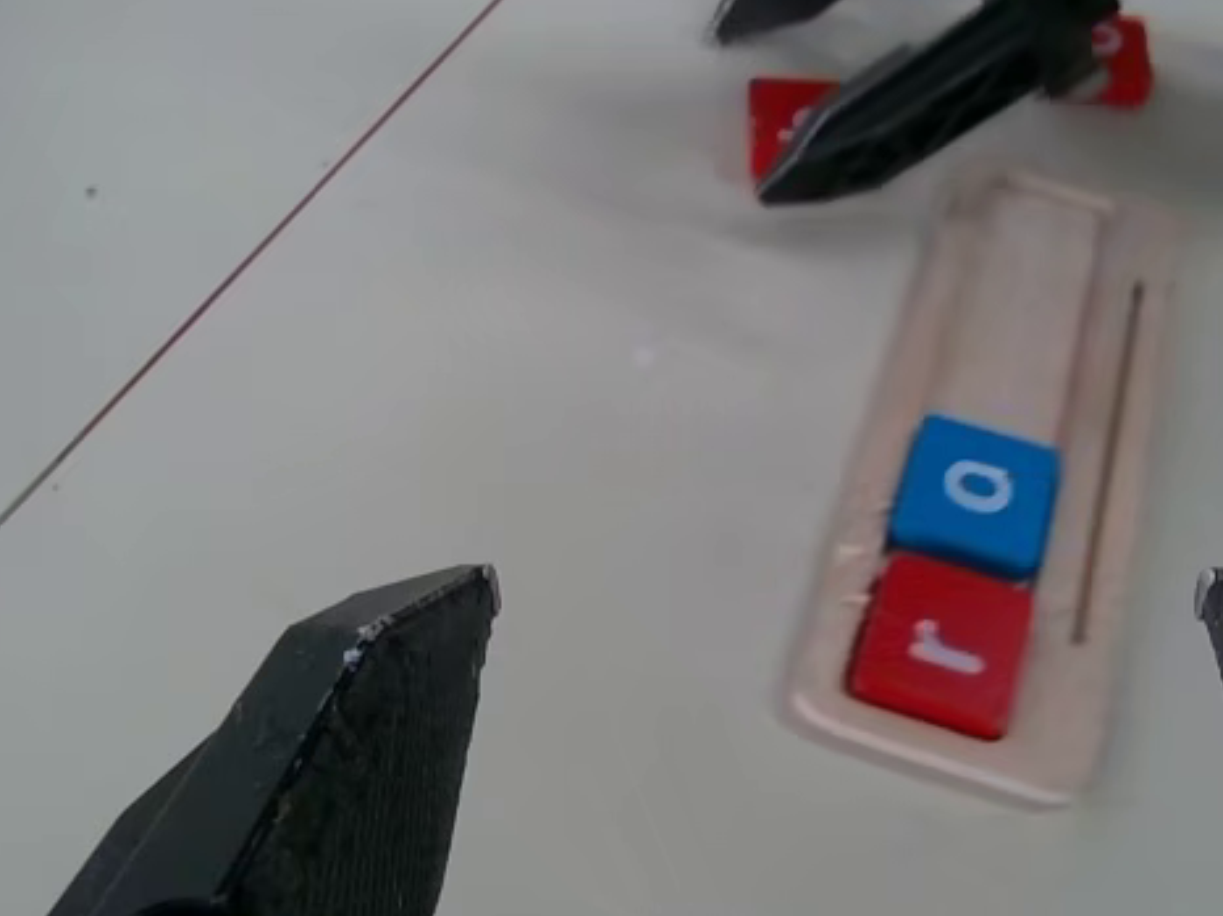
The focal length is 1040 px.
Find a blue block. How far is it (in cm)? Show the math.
Location: (980, 486)
Opposite edges: (904, 477), (1051, 519)
Apparent size = √((1051 − 904)² + (519 − 477)²) = 153 px
True size ≈ 3.0 cm
Depth = focal length × true size ÷ apparent size = 1040 × 3.0 ÷ 153 = 20.4 cm
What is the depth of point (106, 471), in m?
0.207
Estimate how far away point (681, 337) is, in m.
0.236
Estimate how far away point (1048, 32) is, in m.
0.232
